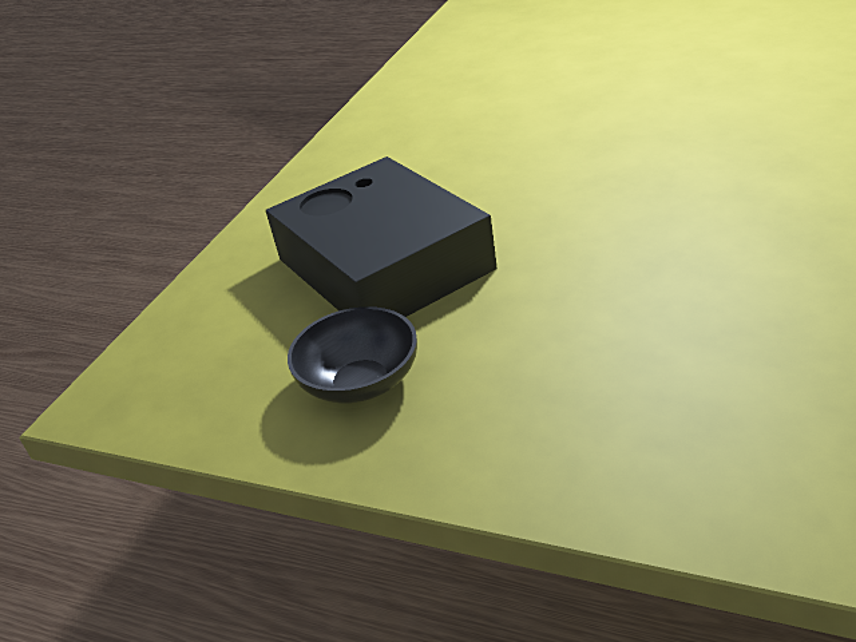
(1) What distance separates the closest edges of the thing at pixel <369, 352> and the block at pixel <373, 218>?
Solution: 0.5 cm
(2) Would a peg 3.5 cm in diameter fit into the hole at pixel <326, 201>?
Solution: yep
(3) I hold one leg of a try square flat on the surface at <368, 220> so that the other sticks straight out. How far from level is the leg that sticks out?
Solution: 90°
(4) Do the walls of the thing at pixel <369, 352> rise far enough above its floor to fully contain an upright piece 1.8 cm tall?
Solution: yep
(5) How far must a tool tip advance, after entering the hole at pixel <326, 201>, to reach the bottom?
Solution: 0.5 cm
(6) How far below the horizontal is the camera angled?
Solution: 37°
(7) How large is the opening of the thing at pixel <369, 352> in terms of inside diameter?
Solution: 10.1 cm
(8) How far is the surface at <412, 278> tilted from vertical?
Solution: 0°
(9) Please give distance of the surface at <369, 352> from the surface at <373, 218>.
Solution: 14.4 cm
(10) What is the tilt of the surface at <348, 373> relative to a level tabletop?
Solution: 0°
